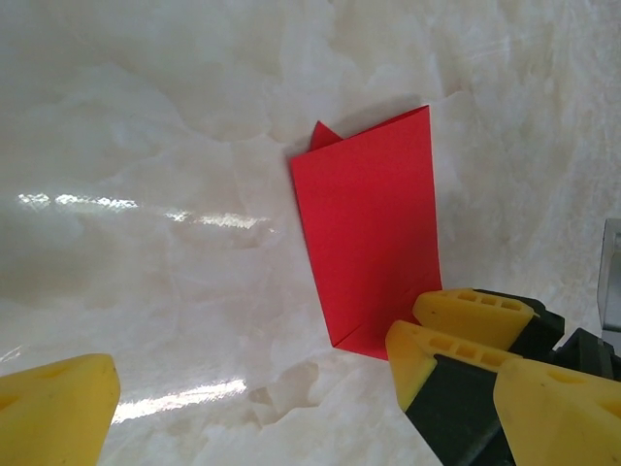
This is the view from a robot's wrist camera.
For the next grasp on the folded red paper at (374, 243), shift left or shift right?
right
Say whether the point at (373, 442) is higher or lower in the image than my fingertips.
lower
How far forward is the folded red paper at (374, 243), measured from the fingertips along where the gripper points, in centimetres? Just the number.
10.8
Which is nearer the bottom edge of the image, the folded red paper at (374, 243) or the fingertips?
the fingertips
